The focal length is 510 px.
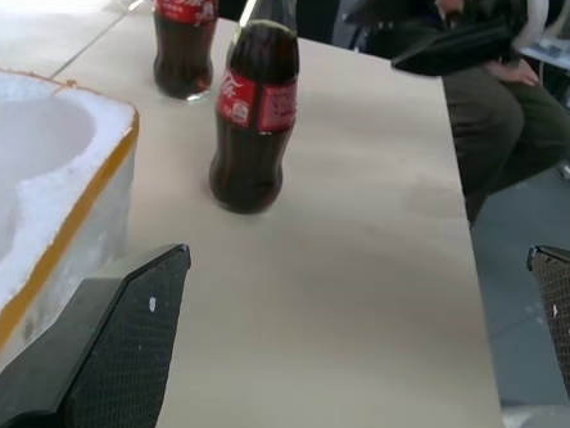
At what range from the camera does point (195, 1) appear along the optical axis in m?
0.450

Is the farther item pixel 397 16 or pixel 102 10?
pixel 102 10

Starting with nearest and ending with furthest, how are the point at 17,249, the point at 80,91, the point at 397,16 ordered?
1. the point at 17,249
2. the point at 80,91
3. the point at 397,16

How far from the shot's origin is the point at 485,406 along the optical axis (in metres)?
0.298

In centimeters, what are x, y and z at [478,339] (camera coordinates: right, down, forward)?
(13.0, 8.5, 33.5)

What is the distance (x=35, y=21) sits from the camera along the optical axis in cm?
57.0

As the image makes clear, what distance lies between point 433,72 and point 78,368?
31.3cm

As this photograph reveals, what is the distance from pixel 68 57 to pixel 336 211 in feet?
1.056

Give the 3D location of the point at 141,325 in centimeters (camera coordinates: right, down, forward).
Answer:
(-2.2, 1.7, 7.9)

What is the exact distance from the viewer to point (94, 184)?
248 millimetres

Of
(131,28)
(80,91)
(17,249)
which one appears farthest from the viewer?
(131,28)

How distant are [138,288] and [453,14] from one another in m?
0.349

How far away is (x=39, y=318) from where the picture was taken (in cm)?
21.9

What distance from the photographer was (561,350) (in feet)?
0.291

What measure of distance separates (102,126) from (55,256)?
8.4 centimetres

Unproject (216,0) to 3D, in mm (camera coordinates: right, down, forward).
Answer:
(-62, -194, 468)

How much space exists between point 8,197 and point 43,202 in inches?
1.17

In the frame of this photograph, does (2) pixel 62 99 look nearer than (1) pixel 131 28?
Yes

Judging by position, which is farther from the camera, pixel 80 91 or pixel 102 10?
pixel 102 10

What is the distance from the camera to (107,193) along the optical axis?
26.9 cm

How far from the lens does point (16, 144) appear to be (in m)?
0.275

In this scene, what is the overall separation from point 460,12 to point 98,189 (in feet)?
0.878

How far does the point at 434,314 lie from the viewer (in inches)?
13.65
